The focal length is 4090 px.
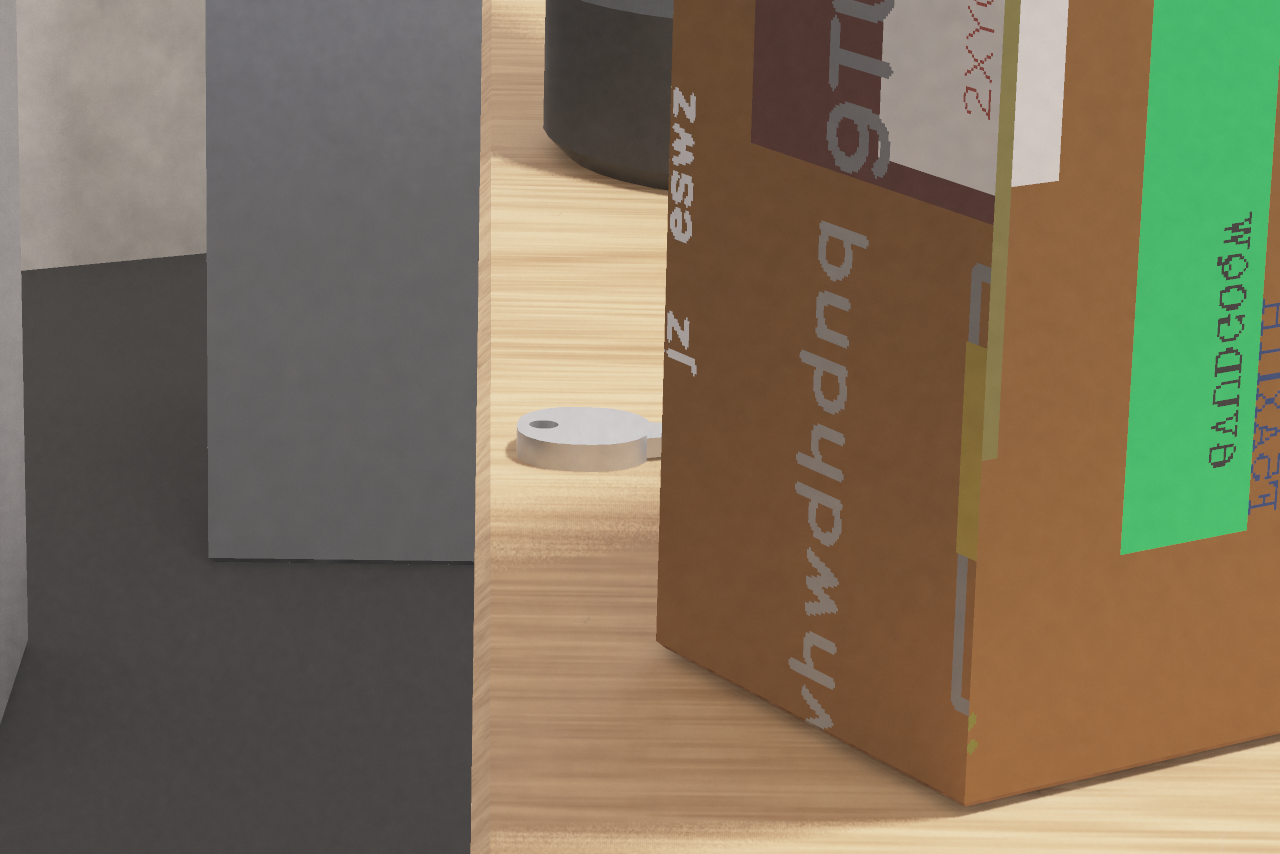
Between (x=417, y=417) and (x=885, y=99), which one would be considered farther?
(x=417, y=417)

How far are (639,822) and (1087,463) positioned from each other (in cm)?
6.0

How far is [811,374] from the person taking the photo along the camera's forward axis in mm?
444

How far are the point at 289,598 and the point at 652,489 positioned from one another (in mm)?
2113

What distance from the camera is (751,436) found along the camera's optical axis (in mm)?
456

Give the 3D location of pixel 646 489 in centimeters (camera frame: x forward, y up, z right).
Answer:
(54.0, -0.8, 0.1)

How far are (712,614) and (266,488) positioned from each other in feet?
7.34

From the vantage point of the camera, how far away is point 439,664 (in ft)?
8.29

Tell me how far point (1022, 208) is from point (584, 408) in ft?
0.51

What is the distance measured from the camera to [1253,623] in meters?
0.45

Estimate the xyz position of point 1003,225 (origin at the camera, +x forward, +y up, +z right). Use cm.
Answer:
(41.4, 2.0, 3.7)

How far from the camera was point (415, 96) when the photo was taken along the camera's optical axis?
2618 mm

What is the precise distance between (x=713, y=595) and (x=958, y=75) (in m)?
0.08

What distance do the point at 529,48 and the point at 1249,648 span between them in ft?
1.31

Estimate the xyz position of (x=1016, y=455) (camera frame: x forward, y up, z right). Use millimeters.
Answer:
(423, -3, 39)

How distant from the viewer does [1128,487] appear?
43.3 centimetres

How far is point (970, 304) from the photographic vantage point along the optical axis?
419mm

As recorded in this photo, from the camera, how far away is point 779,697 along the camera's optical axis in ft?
1.50

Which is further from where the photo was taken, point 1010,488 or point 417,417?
point 417,417

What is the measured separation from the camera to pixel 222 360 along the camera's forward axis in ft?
8.74

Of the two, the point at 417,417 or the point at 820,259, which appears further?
the point at 417,417
